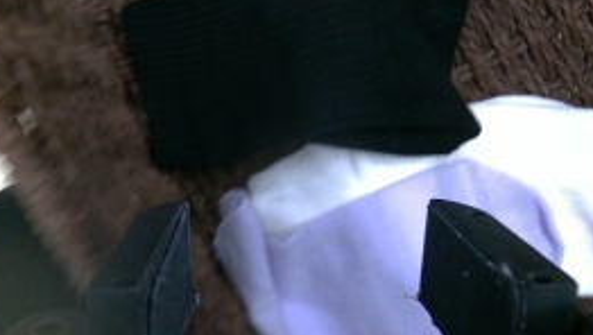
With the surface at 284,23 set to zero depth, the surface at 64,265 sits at -82 mm.
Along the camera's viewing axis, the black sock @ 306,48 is 184 mm out.
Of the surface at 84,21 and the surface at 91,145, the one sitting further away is the surface at 84,21.
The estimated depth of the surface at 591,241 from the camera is 209 mm.
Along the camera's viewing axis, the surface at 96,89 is 166 mm out.
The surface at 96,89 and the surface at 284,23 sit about 71 mm from each other.
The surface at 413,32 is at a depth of 185 mm.
